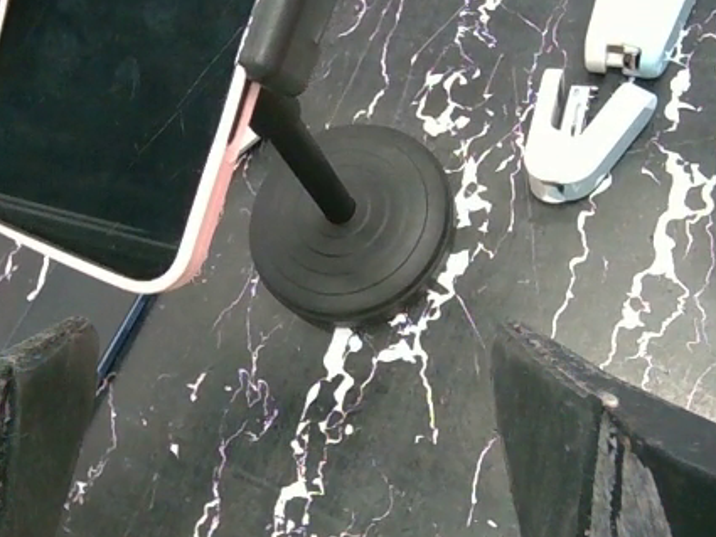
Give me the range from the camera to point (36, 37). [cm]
The distance from the camera to point (36, 37) is 18.5 centimeters.
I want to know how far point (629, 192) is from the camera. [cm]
The depth of point (629, 192) is 35.7 centimeters.
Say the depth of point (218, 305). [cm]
In this image, the depth of point (218, 305) is roughly 41.0 centimeters.
